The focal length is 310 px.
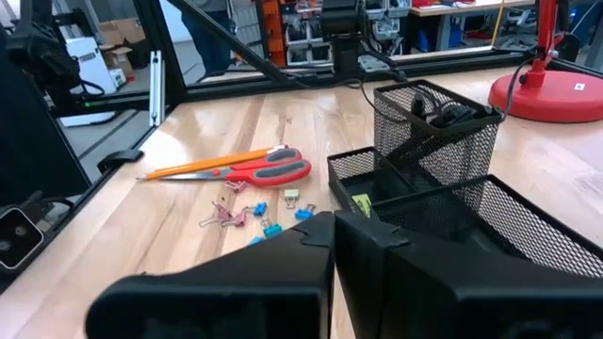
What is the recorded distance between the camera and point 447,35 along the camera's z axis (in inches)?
87.22

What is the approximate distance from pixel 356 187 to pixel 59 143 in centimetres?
193.3

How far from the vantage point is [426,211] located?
0.793 feet

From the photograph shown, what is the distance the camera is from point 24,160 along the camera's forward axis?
1644 millimetres

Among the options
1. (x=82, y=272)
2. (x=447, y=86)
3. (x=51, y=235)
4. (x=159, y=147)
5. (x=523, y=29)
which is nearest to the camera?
(x=82, y=272)

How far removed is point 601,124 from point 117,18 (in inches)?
180.79

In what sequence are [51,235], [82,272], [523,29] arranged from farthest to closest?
[523,29] → [51,235] → [82,272]

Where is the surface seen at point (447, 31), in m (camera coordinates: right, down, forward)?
(1.055, -1.013, 2.197)

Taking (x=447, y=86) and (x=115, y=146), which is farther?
(x=115, y=146)

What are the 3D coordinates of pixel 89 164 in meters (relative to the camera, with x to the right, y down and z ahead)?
(-1.545, -0.042, 2.182)

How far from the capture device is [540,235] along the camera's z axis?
0.205m

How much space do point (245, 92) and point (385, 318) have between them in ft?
2.004

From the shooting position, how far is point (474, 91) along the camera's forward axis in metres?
0.514

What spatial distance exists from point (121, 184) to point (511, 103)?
534 mm

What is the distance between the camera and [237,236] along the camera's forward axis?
0.282m

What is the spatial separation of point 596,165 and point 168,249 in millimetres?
438

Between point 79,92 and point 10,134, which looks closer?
point 79,92

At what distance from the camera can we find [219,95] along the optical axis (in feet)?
2.058

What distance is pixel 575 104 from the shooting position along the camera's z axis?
383mm

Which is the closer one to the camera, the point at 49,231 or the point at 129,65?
the point at 49,231

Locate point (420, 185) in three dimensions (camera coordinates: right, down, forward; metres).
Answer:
(0.100, 0.013, 0.256)

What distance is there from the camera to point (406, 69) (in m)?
0.605
